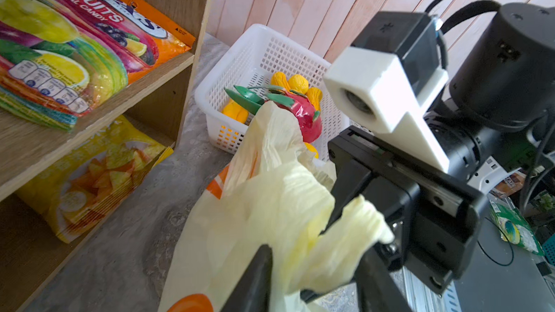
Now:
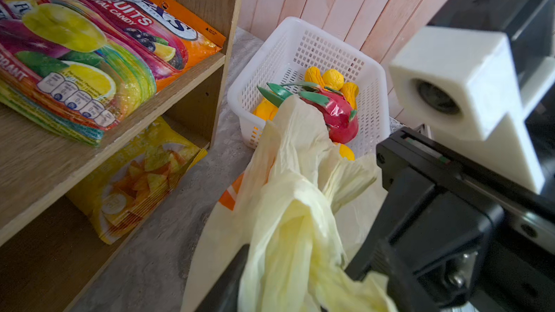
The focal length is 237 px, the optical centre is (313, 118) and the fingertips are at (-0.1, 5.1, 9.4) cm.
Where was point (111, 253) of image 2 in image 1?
[68, 252]
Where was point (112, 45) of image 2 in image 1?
[84, 38]
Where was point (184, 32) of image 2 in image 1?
[154, 30]
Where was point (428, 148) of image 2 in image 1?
[369, 142]
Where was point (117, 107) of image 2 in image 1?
[91, 96]
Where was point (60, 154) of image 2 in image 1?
[31, 138]
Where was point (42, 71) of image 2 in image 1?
[14, 58]
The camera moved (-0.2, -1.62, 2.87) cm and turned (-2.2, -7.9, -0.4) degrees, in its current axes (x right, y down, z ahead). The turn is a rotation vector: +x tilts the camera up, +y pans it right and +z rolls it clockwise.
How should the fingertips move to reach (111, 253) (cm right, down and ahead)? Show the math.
In image 1: (68, 252)
Lens distortion: small
Without the rotation = (68, 252) rotated by (2.2, 7.9, 0.4) degrees = (130, 224)
Shift in y = 224 - 253 = -29 px
Pixels from centre = 224 - 118 = 106 px
Depth = (focal length * move down - pixels from centre * move ahead) / shift = (237 * (-1.62) - 106 * 2.87) / (-29) = (-383.94 - 304.22) / (-29) = -688.16 / (-29) = 23.7 cm
Right of the camera ~ -20.3 cm
Down from the camera ~ 12.6 cm
From the fingertips = (right, down, depth) - fingertips = (-20.3, 12.6, 23.7) - (-0.1, 5.1, 9.4) = (-20.2, 7.5, 14.3) cm
Is that point where the fingertips would close? no
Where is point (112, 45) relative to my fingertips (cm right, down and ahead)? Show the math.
In image 1: (84, 38)
Lens distortion: small
Without the rotation = (84, 38) rotated by (2.2, 7.9, 0.4) degrees = (138, 36)
Shift in x = 138 - 112 = 26 px
Pixels from centre = 138 - 313 = -175 px
Depth = (focal length * move right - pixels from centre * move ahead) / shift = (237 * (-0.2) - (-175) * 2.87) / 26 = (-47.4 - (-502.25)) / 26 = 454.85 / 26 = 17.5 cm
Right of the camera ~ -14.9 cm
Down from the camera ~ -5.1 cm
From the fingertips = (right, down, depth) - fingertips = (-14.9, -5.1, 17.5) - (-0.1, 5.1, 9.4) = (-14.8, -10.2, 8.1) cm
Is that point where the fingertips would close? no
